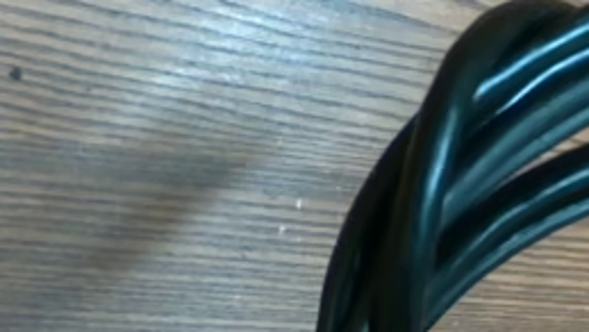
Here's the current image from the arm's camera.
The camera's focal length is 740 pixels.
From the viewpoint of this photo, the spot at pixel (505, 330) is 28 cm away.
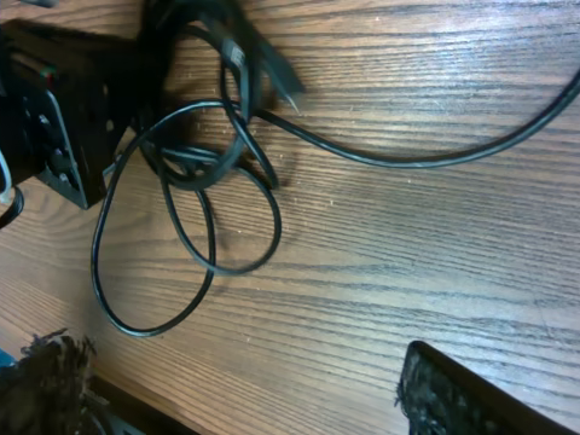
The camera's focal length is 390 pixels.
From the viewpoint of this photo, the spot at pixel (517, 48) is 16 cm away.
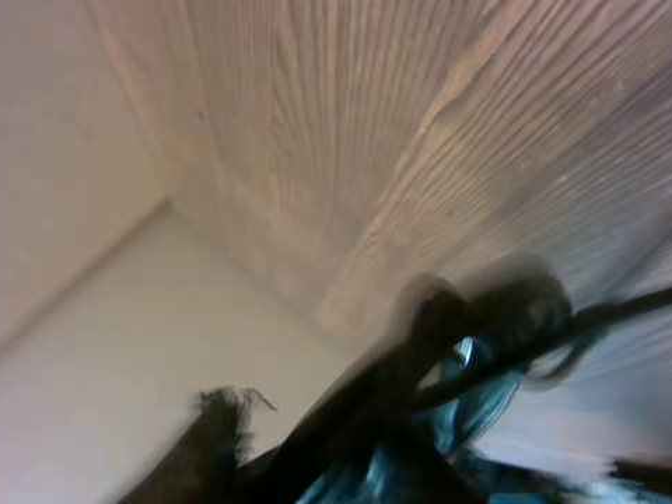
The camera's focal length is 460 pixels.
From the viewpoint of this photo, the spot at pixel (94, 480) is 78 cm away.
